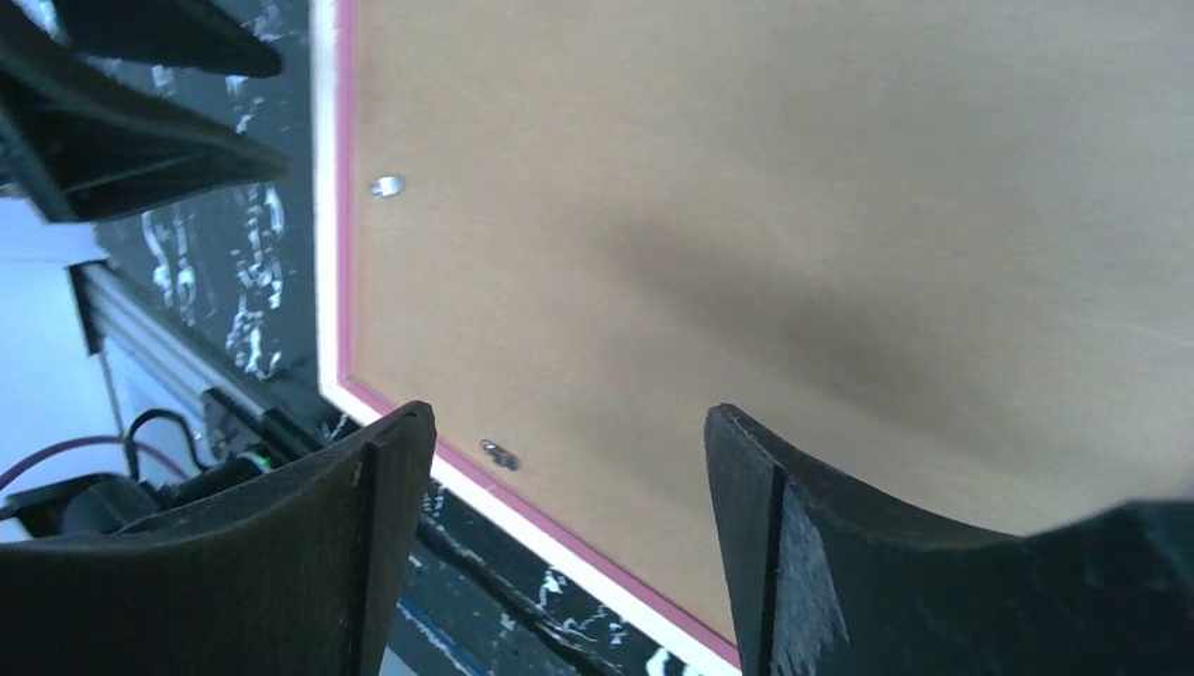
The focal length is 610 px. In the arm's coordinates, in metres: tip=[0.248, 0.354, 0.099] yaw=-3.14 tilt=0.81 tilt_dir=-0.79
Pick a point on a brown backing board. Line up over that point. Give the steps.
Brown backing board: pixel (818, 211)
Where the gripper would land: (701, 338)
Error right in the picture ≈ 0.034 m
Error up in the picture ≈ 0.044 m
Picture right, in the arm's axes = (cos(yaw), sin(yaw)) = (cos(-3.14), sin(-3.14)) = (-1.000, -0.002)
Picture up, in the arm's axes = (-sin(yaw), cos(yaw)) = (0.002, -1.000)
Move = error right · picture right + error up · picture up = 0.034 · (-1.000, -0.002) + 0.044 · (0.002, -1.000) = (-0.034, -0.044) m
New position = tip + move = (0.248, 0.354) + (-0.034, -0.044) = (0.214, 0.310) m
Length of the move = √((-0.034)² + (-0.044)²) = 0.056 m
Lined up to begin with (within 0.02 m)? 0.056 ≥ 0.02, so no
